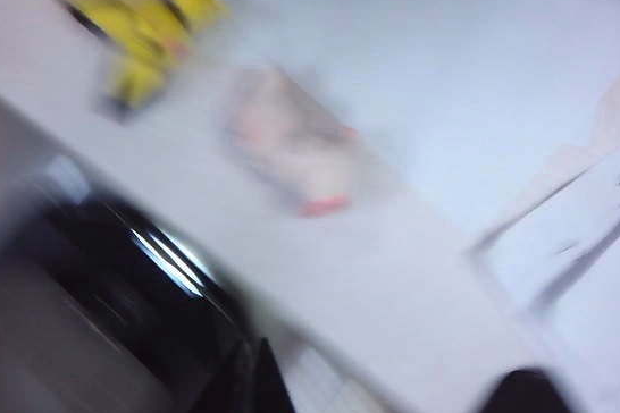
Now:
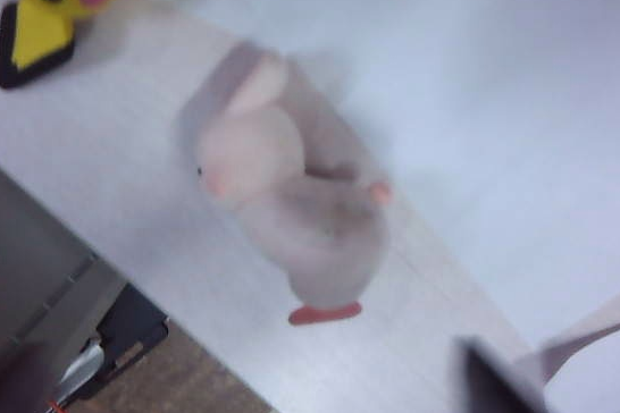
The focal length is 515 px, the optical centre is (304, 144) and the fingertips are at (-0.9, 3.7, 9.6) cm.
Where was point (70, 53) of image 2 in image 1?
[164, 93]
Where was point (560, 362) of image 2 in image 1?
[495, 240]
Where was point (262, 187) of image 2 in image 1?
[281, 134]
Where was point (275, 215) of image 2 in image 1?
[288, 148]
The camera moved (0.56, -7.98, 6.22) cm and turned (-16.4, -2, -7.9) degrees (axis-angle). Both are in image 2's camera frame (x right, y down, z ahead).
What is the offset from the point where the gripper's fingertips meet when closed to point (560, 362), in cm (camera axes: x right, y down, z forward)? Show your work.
Same point in image 1: (495, 240)
Lens distortion: small
With the camera's turn undone = (495, 240) rotated by (16.4, 2, 7.9) degrees = (507, 119)
Disparity in y = 119 − 362 = -243 px
Pixels from centre = 119 − 144 = -25 px
Depth = (focal length × move down − pixels from centre × move ahead) / disparity = (515 × (-7.98) − (-25) × 6.22) / (-243) = (-4109.7 − (-155.5)) / (-243) = -3954.2 / (-243) = 16.3 cm
Right of the camera = (x − centre x) × depth / focal length = (560 − 304) × 16.3 / 515 = 8.1 cm
Down from the camera = (y − centre y) × depth / focal length = (362 − 144) × 16.3 / 515 = 6.9 cm
Offset = (right, down, depth) − fingertips = (8.1, 6.9, 16.3) − (-0.9, 3.7, 9.6) = (9.0, 3.2, 6.7) cm
If I closed now, would that point be between the fingertips? no
